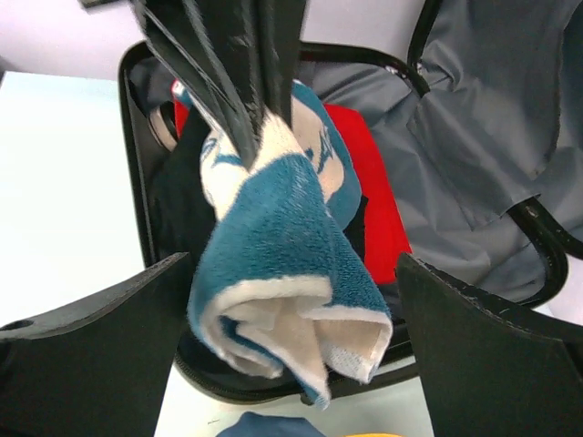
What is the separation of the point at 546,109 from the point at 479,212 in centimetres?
14.1

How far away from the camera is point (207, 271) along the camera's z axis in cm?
13.0

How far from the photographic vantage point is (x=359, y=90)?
0.551m

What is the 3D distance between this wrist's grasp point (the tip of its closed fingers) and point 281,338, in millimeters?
35

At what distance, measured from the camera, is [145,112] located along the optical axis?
1.287 ft

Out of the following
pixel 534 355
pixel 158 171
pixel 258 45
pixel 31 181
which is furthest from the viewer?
pixel 31 181

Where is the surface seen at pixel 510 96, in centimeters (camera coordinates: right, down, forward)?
(28.3, -16.5, 46.4)

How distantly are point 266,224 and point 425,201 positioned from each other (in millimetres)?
425

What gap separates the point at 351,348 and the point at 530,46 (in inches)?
17.07

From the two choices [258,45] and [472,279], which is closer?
[258,45]

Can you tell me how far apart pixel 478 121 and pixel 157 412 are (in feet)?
1.709

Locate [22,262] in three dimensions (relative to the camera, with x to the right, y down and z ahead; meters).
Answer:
(-0.267, 0.041, 0.344)

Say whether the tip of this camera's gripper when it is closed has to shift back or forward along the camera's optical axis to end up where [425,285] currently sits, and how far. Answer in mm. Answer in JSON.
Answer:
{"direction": "back", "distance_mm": 34}

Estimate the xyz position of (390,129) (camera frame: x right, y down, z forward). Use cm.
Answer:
(15.0, -14.6, 56.6)

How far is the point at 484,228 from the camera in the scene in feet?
1.472

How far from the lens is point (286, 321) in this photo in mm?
158

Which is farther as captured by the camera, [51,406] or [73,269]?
[73,269]

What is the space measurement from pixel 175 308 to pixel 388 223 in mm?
329

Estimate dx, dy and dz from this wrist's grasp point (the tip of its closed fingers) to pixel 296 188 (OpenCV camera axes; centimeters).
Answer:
(0.2, -2.9, -1.8)

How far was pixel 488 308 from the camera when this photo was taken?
3.43 inches

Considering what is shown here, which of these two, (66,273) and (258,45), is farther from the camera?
(66,273)

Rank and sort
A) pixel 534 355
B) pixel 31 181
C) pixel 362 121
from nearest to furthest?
1. pixel 534 355
2. pixel 31 181
3. pixel 362 121

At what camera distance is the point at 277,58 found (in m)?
0.129

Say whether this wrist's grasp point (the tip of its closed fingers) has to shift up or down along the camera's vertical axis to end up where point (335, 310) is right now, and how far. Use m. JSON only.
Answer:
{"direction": "down", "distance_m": 0.024}

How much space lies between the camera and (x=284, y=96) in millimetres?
140

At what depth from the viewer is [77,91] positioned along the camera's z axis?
49.7cm

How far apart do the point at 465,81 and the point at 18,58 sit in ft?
2.168
